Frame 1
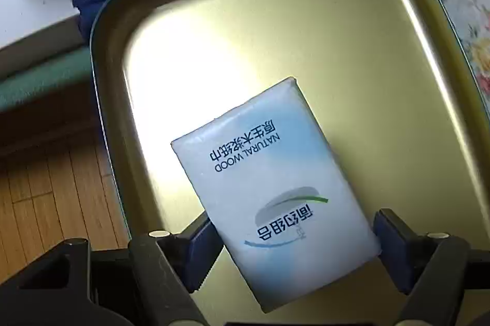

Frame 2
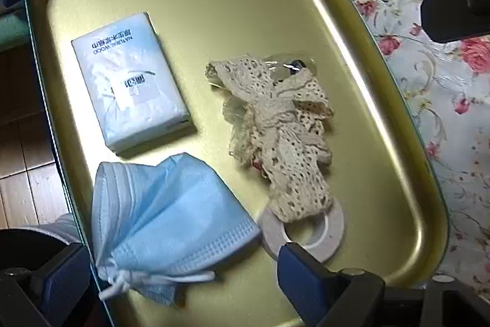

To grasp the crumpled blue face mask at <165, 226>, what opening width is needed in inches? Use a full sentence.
The breadth of the crumpled blue face mask at <165, 226> is about 3.2 in.
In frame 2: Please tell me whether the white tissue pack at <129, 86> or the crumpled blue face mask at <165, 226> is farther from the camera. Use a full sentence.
Between the white tissue pack at <129, 86> and the crumpled blue face mask at <165, 226>, the more distant from the lens is the white tissue pack.
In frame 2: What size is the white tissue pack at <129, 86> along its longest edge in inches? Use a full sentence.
The real-world length of the white tissue pack at <129, 86> comes to approximately 3.0 in.
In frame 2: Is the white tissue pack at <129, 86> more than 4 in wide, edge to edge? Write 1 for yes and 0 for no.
0
